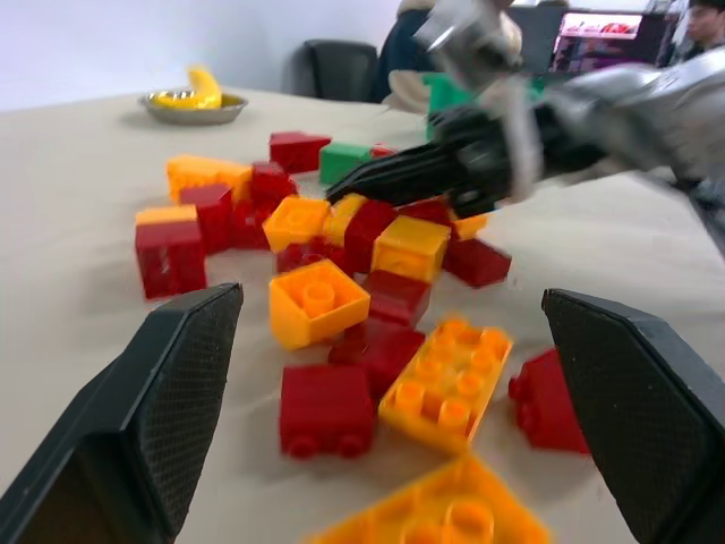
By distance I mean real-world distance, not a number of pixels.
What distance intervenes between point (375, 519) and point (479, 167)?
19.0 cm

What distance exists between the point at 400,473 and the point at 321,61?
1.058m

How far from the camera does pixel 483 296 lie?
0.896 feet

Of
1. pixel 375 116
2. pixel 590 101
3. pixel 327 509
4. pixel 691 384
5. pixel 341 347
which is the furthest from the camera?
pixel 375 116

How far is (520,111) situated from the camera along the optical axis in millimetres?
239

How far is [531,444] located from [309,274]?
0.120 meters

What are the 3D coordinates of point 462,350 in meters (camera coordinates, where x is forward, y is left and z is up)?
(0.189, -0.043, -0.033)

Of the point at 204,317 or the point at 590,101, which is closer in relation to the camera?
the point at 204,317

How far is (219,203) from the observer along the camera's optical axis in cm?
27.4

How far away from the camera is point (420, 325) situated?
0.242m

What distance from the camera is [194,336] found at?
0.075 metres

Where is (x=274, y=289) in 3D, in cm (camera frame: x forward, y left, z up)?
(20.4, 4.0, -0.7)

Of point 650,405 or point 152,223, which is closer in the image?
point 650,405

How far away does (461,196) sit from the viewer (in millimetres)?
273

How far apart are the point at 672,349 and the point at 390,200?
224mm

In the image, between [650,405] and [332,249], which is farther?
[332,249]

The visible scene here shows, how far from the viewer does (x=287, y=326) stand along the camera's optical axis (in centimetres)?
20.4

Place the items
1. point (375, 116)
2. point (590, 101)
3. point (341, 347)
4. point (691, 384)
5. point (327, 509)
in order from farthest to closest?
point (375, 116) > point (590, 101) > point (341, 347) > point (327, 509) > point (691, 384)

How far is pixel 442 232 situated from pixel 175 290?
0.497 ft

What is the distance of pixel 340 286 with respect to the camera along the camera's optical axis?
0.208 m

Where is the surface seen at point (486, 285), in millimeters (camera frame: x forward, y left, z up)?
(282, -78, -7)

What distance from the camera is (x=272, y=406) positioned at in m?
0.181

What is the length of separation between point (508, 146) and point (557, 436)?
0.154 metres
